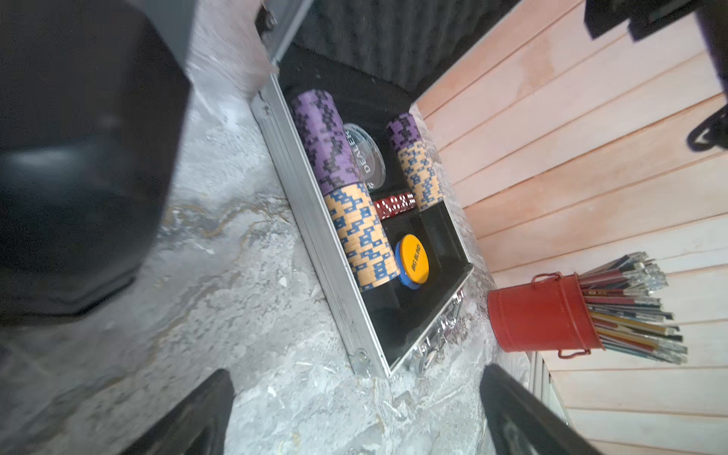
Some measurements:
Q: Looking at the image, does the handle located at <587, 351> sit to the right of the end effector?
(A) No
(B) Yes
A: (B) Yes
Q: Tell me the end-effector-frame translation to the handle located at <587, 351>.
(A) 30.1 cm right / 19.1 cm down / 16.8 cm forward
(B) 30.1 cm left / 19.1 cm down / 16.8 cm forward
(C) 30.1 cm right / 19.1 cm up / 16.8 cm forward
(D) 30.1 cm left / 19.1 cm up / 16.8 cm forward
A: (A) 30.1 cm right / 19.1 cm down / 16.8 cm forward
